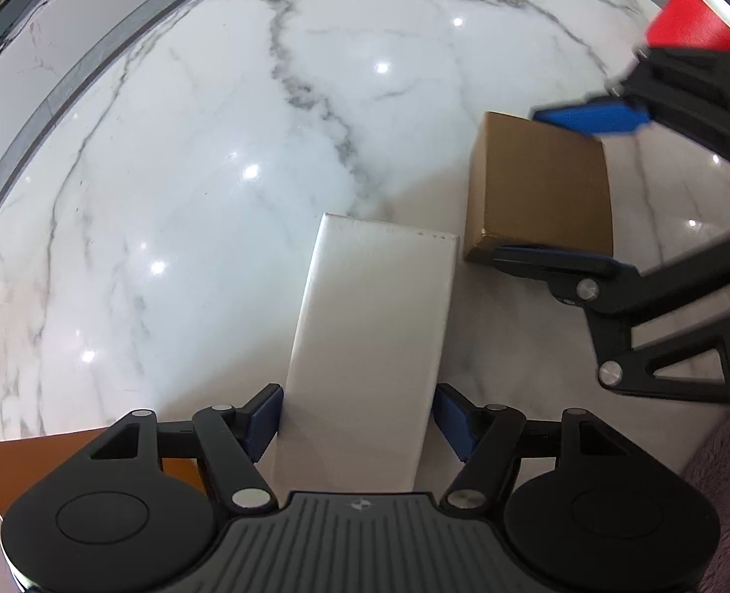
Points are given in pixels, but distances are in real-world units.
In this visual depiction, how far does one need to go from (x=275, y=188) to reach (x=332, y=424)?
13.4 cm

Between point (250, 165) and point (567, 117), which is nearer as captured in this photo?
point (567, 117)

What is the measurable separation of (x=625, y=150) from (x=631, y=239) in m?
0.065

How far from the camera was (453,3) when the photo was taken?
0.216 metres

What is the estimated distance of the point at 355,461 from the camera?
13.5 centimetres

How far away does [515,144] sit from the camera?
141mm

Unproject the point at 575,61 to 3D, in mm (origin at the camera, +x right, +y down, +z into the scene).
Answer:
(157, -177, 199)

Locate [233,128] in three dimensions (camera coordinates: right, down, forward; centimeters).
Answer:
(-8.4, -11.0, 21.0)

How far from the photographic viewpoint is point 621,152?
0.606 ft

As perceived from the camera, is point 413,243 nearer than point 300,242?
Yes

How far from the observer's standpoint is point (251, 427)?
0.106 meters

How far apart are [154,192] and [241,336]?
119 mm

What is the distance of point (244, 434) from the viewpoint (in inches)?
3.99

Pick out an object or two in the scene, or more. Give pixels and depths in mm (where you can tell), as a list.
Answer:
- long white box (373,320): 152 mm
- orange storage box (40,462)
- red cup (688,19)
- small brown cardboard box (541,186): 137 mm
- marble table (187,173): 208 mm

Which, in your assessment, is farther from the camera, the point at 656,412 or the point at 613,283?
the point at 656,412

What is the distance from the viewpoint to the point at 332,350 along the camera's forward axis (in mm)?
149

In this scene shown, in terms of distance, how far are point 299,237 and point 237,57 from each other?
163 millimetres

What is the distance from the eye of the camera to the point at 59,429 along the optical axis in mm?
189
